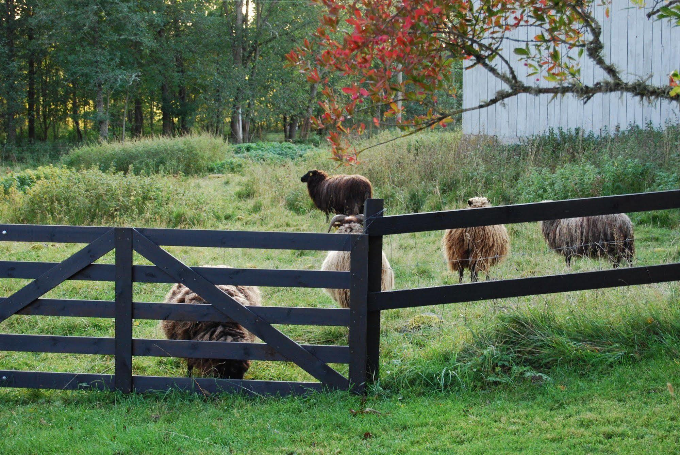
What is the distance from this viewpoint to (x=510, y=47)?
29516 millimetres

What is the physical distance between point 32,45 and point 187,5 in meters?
10.6

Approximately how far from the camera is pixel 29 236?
10062 millimetres

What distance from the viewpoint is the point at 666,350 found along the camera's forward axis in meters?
9.60

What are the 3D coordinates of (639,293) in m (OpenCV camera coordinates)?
(2.82, 0.62, 10.85)

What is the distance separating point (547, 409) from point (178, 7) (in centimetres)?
6586

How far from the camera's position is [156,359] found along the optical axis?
1185 centimetres

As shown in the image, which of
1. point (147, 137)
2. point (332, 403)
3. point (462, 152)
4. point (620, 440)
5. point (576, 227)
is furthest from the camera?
point (147, 137)

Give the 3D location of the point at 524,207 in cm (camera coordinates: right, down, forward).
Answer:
(148, -16, 925)

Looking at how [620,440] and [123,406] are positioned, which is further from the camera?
[123,406]

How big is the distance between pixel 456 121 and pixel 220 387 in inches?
2144

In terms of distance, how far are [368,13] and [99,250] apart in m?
4.57

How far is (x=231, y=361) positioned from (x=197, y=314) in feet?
2.91

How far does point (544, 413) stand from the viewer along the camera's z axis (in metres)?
8.23

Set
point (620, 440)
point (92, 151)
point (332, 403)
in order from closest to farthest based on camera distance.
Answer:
point (620, 440) < point (332, 403) < point (92, 151)

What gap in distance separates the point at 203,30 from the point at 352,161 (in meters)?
67.1

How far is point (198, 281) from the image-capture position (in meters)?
9.48

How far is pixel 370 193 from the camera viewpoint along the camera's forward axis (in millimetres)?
25250

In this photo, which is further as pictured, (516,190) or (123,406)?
(516,190)

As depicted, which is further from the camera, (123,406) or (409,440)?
(123,406)

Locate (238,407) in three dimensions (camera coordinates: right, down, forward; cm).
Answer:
(-81, 143, 916)

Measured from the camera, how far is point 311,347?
9.49 meters

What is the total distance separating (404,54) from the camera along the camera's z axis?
19.1 ft
